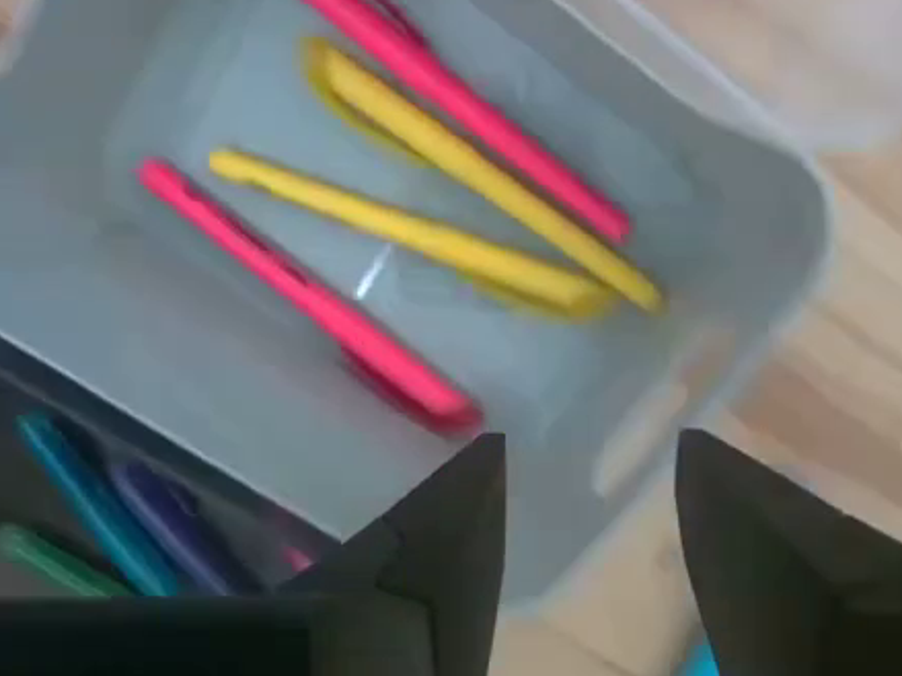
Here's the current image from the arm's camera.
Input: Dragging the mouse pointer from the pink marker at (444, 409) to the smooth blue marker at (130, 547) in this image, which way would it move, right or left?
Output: Left
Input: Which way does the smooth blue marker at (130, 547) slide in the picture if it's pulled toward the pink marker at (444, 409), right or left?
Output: Right
